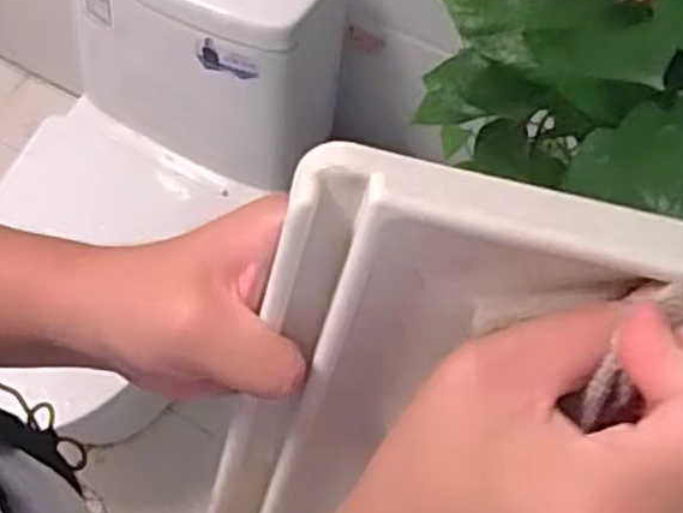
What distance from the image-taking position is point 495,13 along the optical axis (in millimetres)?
522

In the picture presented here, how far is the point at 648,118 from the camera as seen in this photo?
416 mm

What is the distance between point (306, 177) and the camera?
0.247 m

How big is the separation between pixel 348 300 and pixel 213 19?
79.5cm

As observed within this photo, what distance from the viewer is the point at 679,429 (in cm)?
19.9

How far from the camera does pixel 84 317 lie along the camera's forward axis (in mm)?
287

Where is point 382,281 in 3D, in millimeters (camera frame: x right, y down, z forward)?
(12, 8, 268)

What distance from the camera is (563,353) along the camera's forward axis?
23.7 centimetres

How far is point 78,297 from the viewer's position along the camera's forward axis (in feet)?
0.956

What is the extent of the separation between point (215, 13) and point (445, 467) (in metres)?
0.849

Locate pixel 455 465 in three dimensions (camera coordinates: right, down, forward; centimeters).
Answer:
(2.9, 5.5, 22.5)

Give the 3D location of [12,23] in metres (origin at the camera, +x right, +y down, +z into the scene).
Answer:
(-0.722, -0.516, 1.729)

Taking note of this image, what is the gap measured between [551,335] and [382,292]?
0.054m

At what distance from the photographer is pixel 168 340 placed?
10.36 inches

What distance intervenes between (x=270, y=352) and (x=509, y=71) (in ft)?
1.047

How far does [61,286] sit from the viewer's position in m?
0.298
